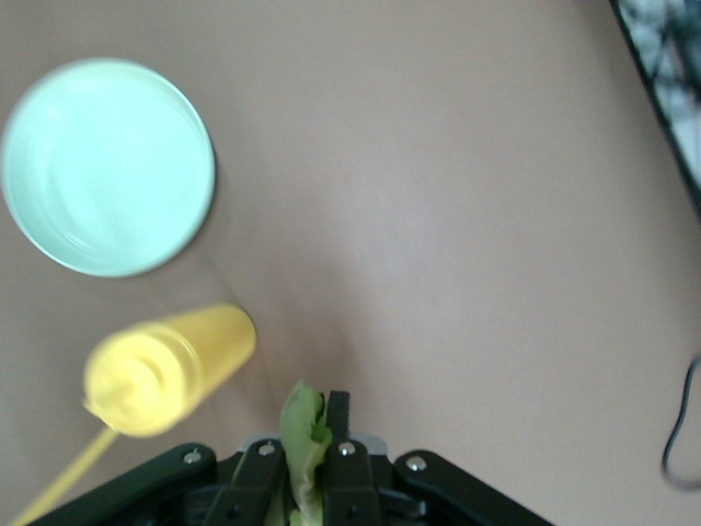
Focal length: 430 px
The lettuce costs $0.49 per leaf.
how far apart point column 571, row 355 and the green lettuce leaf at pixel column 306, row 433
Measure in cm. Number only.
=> 37
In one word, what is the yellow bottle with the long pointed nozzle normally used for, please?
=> Dispensing
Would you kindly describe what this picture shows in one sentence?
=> A black robotic gripper holds a green leaf above a plain pale surface, with a light mint round dish and a yellow squeeze bottle nearby.
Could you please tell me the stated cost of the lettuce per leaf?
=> $0.49 per leaf
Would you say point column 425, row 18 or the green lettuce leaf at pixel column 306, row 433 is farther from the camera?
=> point column 425, row 18
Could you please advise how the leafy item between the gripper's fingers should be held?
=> Gently, to avoid crushing it
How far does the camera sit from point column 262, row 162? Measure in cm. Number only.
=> 41
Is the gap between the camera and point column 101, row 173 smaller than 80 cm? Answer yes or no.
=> yes
